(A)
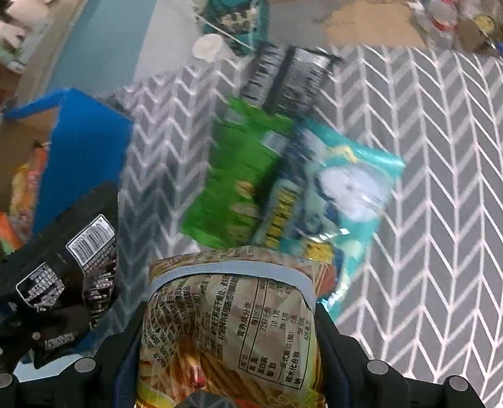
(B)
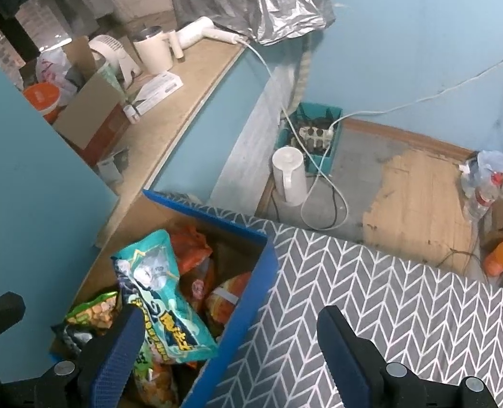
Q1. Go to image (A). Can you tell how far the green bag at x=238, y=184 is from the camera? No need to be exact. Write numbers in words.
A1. twenty-three centimetres

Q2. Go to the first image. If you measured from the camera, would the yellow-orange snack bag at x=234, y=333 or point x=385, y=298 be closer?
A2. the yellow-orange snack bag at x=234, y=333

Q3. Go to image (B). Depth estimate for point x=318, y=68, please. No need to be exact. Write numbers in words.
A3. one hundred twenty-eight centimetres

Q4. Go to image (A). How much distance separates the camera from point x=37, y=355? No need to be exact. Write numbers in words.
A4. thirteen centimetres

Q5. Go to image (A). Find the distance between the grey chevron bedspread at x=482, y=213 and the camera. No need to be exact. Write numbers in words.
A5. twenty centimetres

